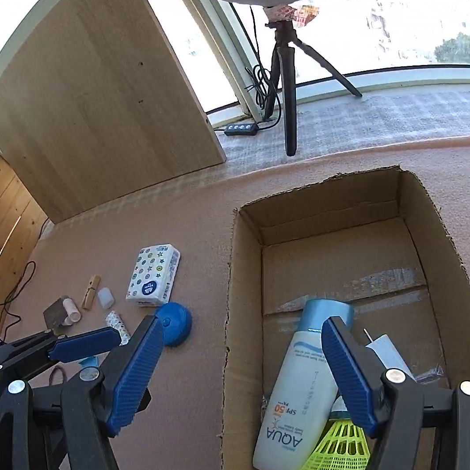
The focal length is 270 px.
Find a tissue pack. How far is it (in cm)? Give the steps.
Location: (154, 273)
Opposite edges: (145, 306), (162, 244)
Apparent size = √((162 − 145)² + (306 − 244)²) = 64 px
Actual size ≈ 7.8 cm
Depth = focal length × actual size ÷ apparent size = 270 × 7.8 ÷ 64 = 32.9 cm
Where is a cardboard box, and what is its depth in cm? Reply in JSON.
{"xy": [462, 279], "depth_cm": 13.7}
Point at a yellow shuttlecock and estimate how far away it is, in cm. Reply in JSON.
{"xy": [333, 459], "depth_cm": 12.4}
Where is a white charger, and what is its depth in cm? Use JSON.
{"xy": [388, 350], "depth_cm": 16.5}
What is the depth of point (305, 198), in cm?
24.3
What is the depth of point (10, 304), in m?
0.53
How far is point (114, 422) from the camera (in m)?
0.06
